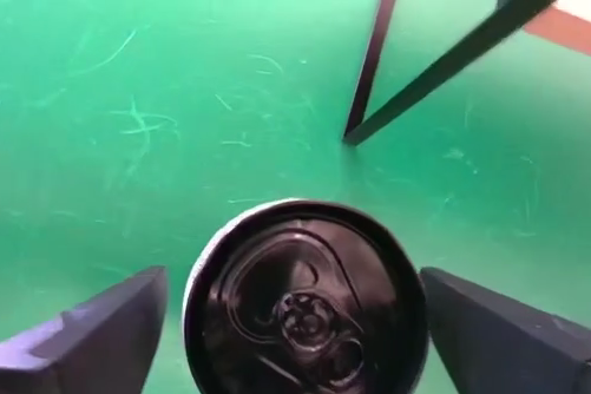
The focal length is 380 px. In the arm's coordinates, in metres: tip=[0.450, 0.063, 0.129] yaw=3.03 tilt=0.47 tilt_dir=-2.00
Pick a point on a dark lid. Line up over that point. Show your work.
Dark lid: pixel (303, 312)
Spot straight below the gripper: (294, 282)
Error right in the image ≈ -0.001 m
Error up in the image ≈ -0.006 m
Image right, in the arm's axes = (cos(yaw), sin(yaw)) = (cos(3.03), sin(3.03)) = (-0.994, 0.111)
Image up, in the arm's axes = (-sin(yaw), cos(yaw)) = (-0.111, -0.994)
Move = error right × image right + error up × image up = -0.001 × (-0.994, 0.111) + (-0.006) × (-0.111, -0.994) = (0.002, 0.006) m
New position = tip + move = (0.450, 0.063) + (0.002, 0.006) = (0.452, 0.069) m
Distance to move = √(0.002² + 0.006²) = 0.006 m
Lined up to begin with (within 0.02 m)? 0.006 < 0.02, so yes
